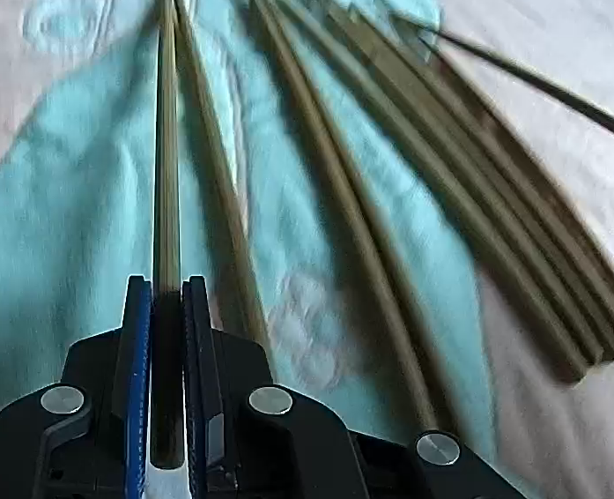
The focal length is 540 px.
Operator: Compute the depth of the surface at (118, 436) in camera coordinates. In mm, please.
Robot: 70 mm
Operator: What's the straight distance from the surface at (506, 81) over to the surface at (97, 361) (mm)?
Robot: 265 mm
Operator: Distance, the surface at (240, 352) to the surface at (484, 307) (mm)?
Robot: 124 mm
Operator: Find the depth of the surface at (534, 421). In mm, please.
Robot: 173 mm
